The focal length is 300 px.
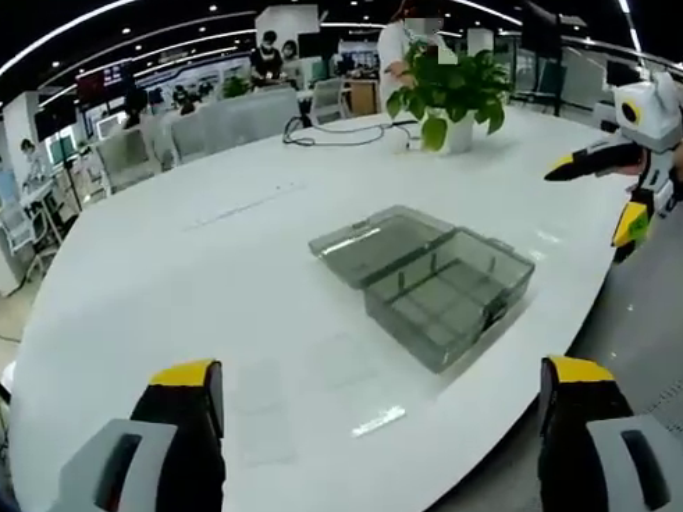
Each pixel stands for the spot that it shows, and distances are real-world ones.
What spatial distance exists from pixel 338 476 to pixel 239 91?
337.9cm

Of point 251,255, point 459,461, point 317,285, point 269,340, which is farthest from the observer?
point 251,255

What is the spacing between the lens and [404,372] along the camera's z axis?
25.2 cm

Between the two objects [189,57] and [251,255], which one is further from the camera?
[189,57]

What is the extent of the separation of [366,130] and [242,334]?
0.931 metres

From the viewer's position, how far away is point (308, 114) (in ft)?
9.338

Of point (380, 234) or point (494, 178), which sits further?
point (494, 178)

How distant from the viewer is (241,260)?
0.426m

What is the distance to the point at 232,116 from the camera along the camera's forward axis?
1076mm

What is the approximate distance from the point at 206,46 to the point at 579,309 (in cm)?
654.2

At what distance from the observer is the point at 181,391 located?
78 mm

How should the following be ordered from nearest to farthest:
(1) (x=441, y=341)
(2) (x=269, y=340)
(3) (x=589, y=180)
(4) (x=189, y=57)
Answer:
1. (1) (x=441, y=341)
2. (2) (x=269, y=340)
3. (3) (x=589, y=180)
4. (4) (x=189, y=57)

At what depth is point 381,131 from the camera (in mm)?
996

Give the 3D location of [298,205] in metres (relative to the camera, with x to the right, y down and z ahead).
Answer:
(-0.084, -0.096, 0.555)

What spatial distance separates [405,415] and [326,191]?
469mm

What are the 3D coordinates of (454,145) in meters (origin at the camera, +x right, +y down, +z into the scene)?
(0.303, -0.301, 0.715)

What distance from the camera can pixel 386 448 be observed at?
195 mm

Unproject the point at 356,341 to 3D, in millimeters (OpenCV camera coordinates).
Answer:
(14, 87, 289)

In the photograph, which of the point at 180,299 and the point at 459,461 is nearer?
the point at 459,461

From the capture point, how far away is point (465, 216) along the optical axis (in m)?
0.458

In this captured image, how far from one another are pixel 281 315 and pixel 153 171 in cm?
192.2

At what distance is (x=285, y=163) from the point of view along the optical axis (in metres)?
0.785

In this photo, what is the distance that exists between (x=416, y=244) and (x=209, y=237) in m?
0.364
